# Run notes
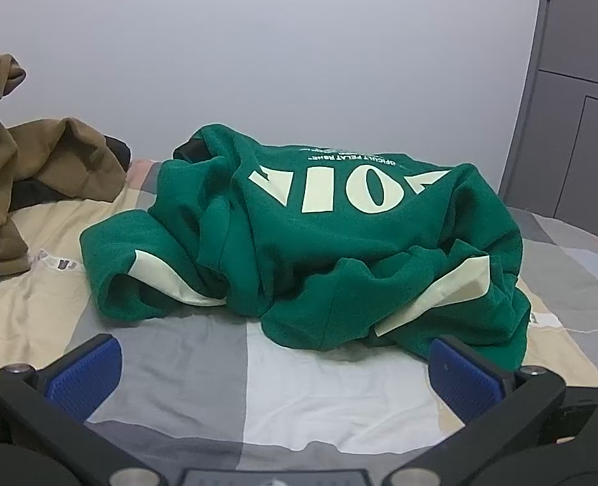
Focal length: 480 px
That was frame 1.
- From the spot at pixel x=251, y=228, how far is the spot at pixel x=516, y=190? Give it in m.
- 1.7 metres.
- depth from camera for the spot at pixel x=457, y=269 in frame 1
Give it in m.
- 0.4 metres.
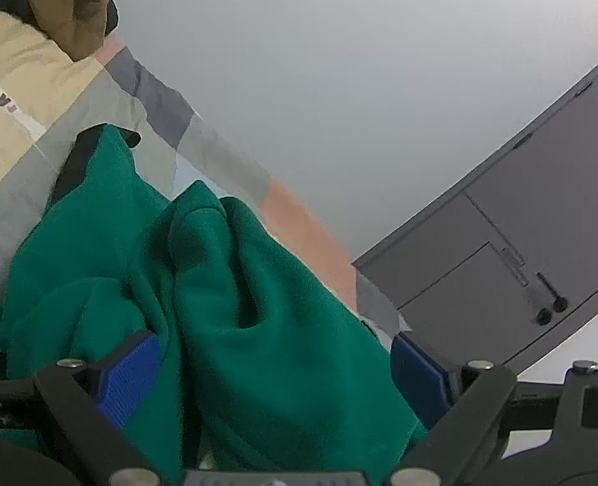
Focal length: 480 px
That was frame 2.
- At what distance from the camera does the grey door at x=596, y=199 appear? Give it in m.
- 1.5 metres.
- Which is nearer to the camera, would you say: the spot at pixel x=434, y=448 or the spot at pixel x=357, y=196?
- The spot at pixel x=434, y=448.
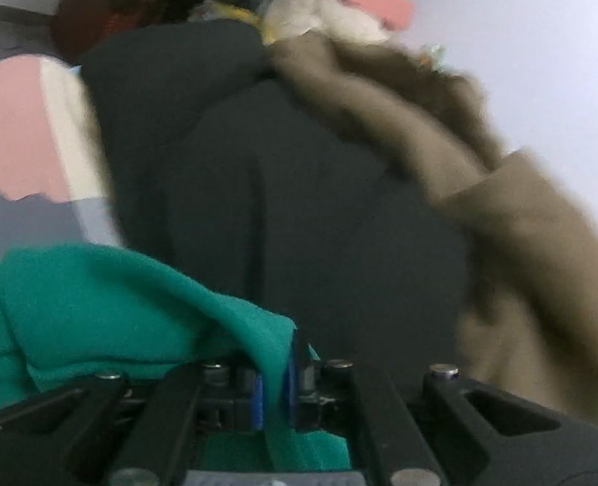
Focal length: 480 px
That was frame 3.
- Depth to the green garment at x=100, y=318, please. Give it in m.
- 0.1 metres.
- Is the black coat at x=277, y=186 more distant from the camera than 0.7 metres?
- No.
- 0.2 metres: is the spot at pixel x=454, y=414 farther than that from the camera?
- No.
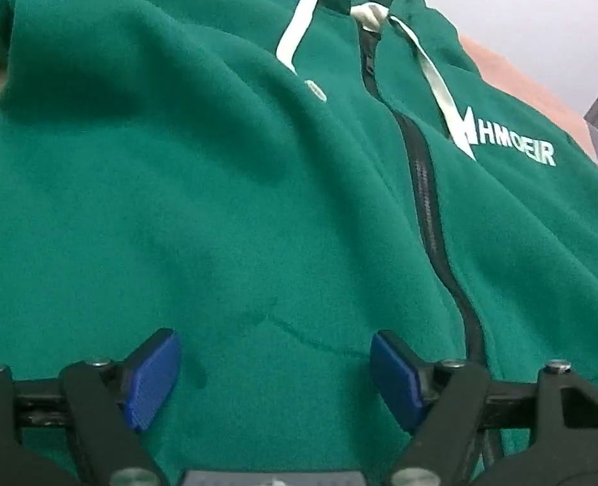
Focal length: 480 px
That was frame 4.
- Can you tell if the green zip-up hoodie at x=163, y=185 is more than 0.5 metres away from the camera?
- No.
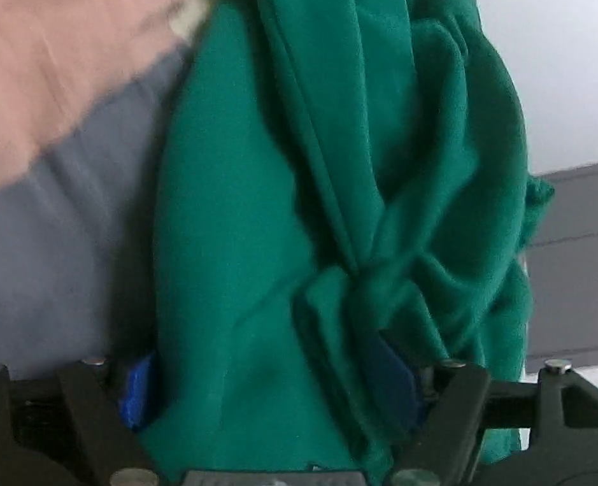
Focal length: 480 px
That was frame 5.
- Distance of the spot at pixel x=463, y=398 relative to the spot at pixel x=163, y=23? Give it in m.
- 0.2 metres.
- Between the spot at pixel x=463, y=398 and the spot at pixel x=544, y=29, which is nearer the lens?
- The spot at pixel x=463, y=398.
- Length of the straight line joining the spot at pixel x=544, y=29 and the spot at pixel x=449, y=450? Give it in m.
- 2.0 metres.
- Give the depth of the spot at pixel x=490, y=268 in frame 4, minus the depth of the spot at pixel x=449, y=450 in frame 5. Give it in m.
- 0.2 metres.
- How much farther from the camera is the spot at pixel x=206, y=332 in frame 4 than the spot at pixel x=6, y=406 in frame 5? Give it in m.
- 0.1 metres.
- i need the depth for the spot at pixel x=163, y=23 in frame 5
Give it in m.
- 0.2 metres.
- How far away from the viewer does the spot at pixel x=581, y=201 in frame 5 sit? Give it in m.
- 1.8 metres.
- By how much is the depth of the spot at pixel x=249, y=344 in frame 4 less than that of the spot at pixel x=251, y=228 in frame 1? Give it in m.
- 0.3 metres.
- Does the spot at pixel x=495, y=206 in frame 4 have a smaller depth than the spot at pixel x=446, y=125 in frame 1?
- Yes.
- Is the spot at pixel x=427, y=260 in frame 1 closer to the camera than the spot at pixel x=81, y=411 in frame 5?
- No.
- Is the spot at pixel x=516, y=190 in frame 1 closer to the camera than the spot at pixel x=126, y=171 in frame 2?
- No.
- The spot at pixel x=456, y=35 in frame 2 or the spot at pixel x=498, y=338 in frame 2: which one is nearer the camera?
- The spot at pixel x=498, y=338 in frame 2.
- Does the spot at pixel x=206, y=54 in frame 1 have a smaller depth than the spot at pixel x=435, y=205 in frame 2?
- Yes.
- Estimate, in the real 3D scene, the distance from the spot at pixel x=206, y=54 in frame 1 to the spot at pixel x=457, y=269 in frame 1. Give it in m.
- 1.5 metres.
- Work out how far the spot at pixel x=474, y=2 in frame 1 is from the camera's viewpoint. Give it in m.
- 1.7 metres.
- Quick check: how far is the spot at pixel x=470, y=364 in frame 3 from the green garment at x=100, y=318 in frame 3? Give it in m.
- 0.3 metres.
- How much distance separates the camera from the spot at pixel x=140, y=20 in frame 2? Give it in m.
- 1.5 metres.
